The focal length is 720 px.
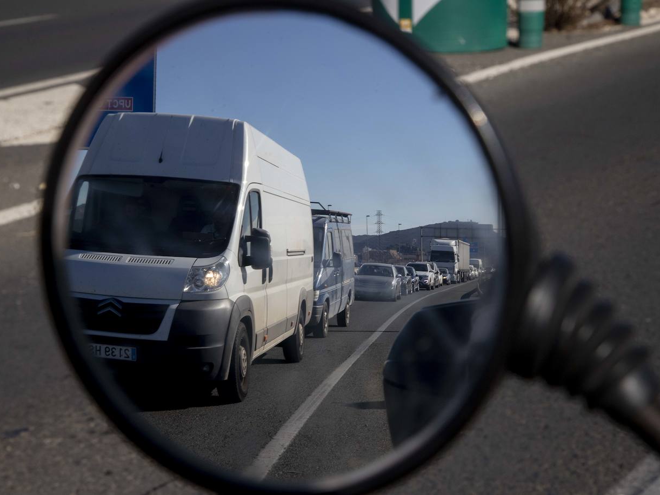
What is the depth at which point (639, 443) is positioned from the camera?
4.02 meters

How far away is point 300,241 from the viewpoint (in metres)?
1.34

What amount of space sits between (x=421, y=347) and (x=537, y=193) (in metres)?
7.06

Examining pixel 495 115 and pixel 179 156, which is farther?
pixel 495 115

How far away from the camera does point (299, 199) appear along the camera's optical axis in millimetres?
1353

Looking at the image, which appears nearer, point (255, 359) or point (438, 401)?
point (438, 401)

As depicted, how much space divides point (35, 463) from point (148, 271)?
320cm

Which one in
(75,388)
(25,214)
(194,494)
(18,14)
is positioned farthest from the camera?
(18,14)

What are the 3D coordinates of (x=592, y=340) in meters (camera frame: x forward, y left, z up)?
(0.99, -0.36, -0.13)

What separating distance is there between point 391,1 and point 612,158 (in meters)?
4.39

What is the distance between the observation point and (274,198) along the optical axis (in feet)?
4.54

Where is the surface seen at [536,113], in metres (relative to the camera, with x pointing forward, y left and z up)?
(10.43, -2.98, 1.93)

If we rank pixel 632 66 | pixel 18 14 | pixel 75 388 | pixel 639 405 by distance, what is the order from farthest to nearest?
pixel 18 14
pixel 632 66
pixel 75 388
pixel 639 405

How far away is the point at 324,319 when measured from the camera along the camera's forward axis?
134 cm

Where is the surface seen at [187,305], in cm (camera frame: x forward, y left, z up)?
(139, 27, -11)

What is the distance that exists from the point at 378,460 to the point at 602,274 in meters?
5.45

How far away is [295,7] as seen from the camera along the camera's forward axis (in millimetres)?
1217

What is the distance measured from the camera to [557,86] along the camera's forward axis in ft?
38.2

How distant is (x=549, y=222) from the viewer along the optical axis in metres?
7.29

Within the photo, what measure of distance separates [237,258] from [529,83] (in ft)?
37.6

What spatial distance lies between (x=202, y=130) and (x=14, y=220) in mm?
7685

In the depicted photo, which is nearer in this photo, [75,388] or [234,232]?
[234,232]

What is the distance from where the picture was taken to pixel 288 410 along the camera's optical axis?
155 centimetres
